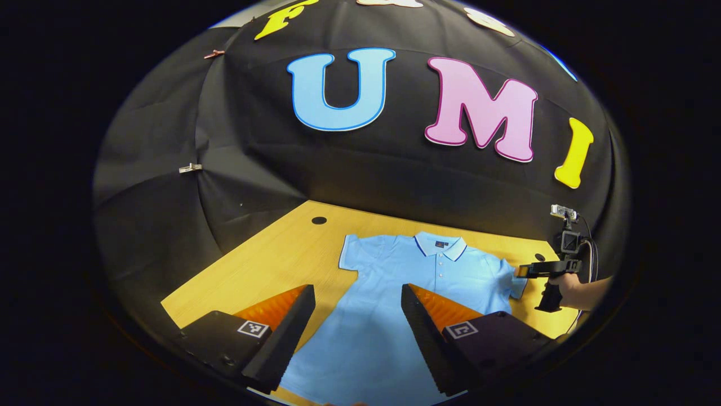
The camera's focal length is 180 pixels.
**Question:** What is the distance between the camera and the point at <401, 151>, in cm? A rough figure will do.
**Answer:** 47cm

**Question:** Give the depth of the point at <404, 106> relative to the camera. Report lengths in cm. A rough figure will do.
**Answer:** 39cm

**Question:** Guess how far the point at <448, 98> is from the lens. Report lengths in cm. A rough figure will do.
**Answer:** 34cm

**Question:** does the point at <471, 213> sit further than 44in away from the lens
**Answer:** no

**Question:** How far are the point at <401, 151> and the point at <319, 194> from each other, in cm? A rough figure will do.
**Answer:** 37cm

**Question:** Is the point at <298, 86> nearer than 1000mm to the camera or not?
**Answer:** yes

